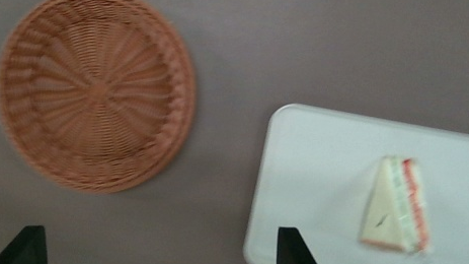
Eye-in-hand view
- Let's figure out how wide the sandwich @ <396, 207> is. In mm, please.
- Looks like 84 mm.
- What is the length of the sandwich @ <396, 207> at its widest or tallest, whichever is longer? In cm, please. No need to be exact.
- I make the sandwich @ <396, 207> about 15 cm.
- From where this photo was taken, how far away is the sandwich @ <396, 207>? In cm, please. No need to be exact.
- Looks like 60 cm.
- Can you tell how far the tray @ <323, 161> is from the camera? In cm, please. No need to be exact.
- It's roughly 61 cm from the lens.
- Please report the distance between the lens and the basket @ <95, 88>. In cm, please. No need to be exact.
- 60 cm, roughly.
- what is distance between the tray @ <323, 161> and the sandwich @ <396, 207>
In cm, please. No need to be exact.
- Somewhere around 13 cm.
